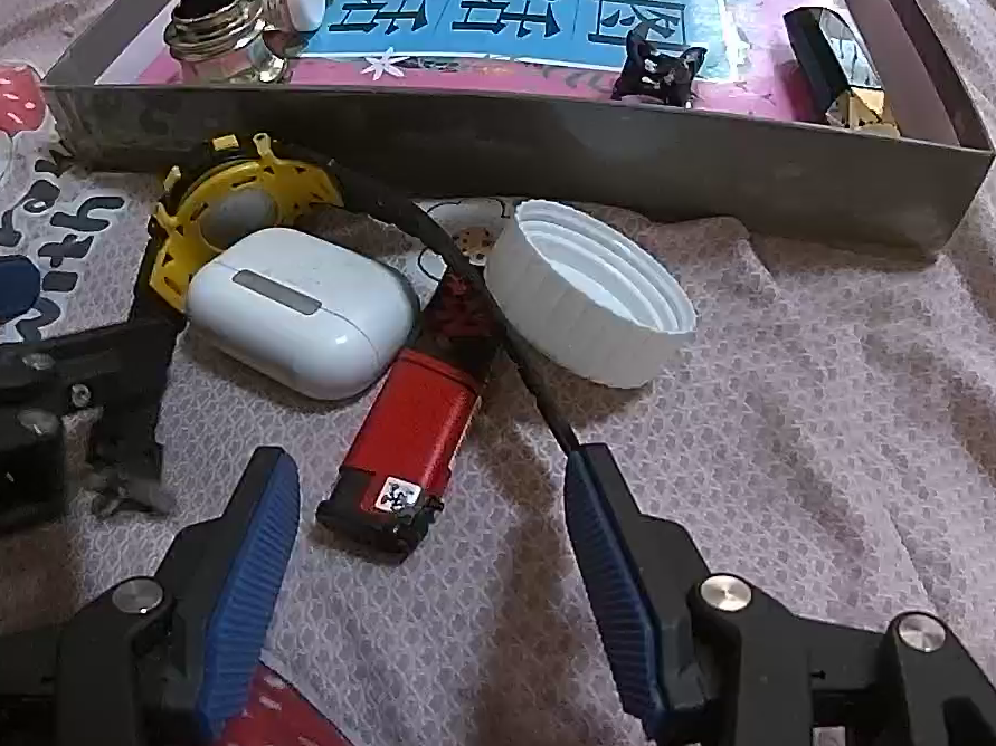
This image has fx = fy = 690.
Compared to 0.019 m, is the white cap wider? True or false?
true
